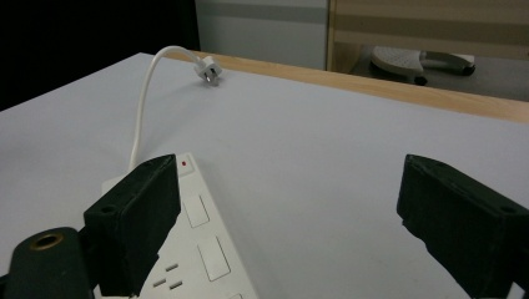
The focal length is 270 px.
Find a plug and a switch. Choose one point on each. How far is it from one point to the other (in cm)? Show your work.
Plug: pixel (208, 70), depth ≈ 41.6 cm
Switch: pixel (213, 258), depth ≈ 17.5 cm
Offset in the image plane ≈ 19.9 cm
Depth offset = 41.6 - 17.5 = 24.1 cm
Straight-line distance = √(offset in the image plane² + depth offset²) = √(19.9² + 24.1²) = 31.3 cm
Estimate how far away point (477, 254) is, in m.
0.067
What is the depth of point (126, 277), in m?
0.067
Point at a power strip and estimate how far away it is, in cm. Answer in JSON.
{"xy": [198, 270], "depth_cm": 17.0}
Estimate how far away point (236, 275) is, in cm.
16.5
